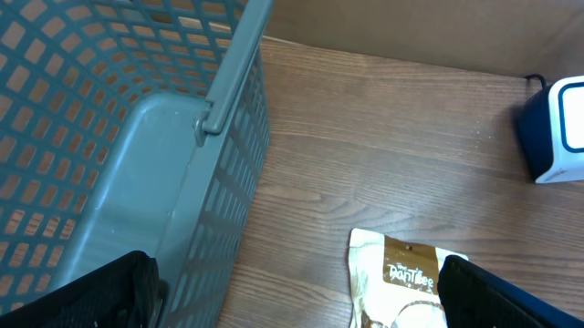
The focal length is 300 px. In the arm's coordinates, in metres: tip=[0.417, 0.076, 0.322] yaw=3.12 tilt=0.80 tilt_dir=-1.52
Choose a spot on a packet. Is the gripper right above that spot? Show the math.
Packet: pixel (394, 265)
Going straight down, the gripper lands at: (309, 269)
Offset right in the image: about 0.107 m
Offset up in the image: about 0.005 m
Image right, in the arm's axes = (cos(yaw), sin(yaw)) = (cos(3.12), sin(3.12)) = (-1.000, 0.022)
Image up, in the arm's axes = (-sin(yaw), cos(yaw)) = (-0.022, -1.000)
Move = offset right * image right + offset up * image up = 0.107 * (-1.000, 0.022) + 0.005 * (-0.022, -1.000) = (-0.107, -0.003) m
New position = tip + move = (0.417, 0.076) + (-0.107, -0.003) = (0.310, 0.073) m
Length of the move = sqrt((-0.107)^2 + (-0.003)^2) = 0.107 m
Lined up (within 0.02 m)? 0.107 >= 0.02, so no
